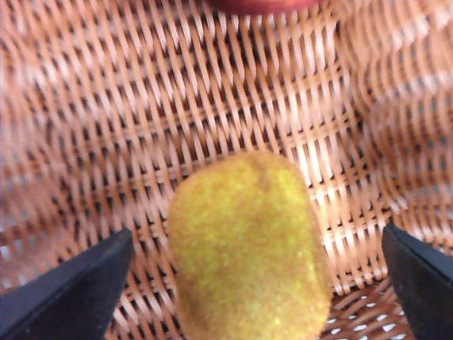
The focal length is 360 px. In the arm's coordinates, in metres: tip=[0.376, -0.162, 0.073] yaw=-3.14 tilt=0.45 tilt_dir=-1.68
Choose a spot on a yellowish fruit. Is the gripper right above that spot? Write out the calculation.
Yellowish fruit: pixel (249, 249)
Where the gripper would land: (262, 236)
Error right in the image ≈ -0.005 m
Error up in the image ≈ -0.002 m
Image right, in the arm's axes = (cos(yaw), sin(yaw)) = (cos(-3.14), sin(-3.14)) = (-1.000, -0.002)
Image up, in the arm's axes = (-sin(yaw), cos(yaw)) = (0.002, -1.000)
Move = error right * image right + error up * image up = -0.005 * (-1.000, -0.002) + (-0.002) * (0.002, -1.000) = (0.005, 0.002) m
Target = tip + move = (0.376, -0.162) + (0.005, 0.002) = (0.381, -0.160) m
Length of the move = sqrt(0.005^2 + 0.002^2) = 0.005 m
Lined up (within 0.02 m)? 0.005 < 0.02, so yes
